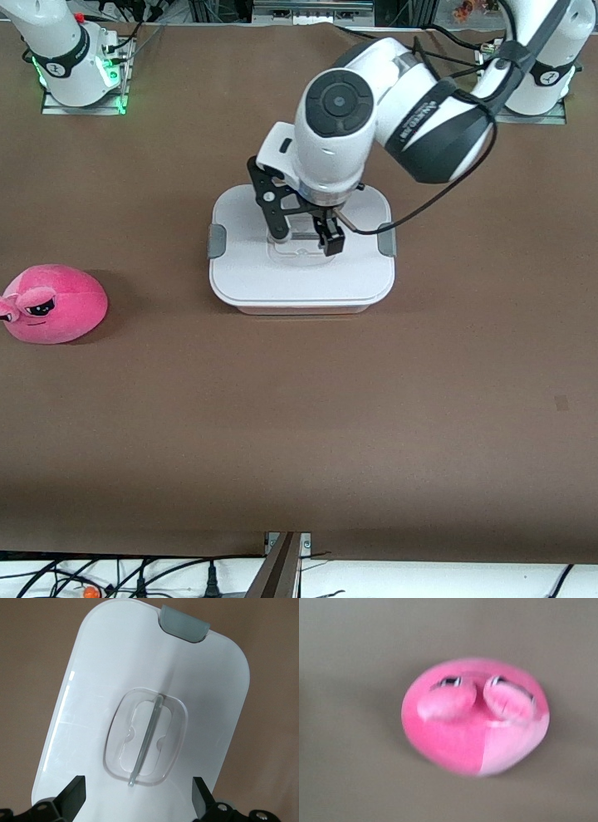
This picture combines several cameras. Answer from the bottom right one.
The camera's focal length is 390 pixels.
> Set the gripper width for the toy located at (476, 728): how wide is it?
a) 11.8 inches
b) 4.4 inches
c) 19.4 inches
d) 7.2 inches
d
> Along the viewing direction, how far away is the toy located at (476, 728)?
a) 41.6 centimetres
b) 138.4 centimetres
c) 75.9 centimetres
a
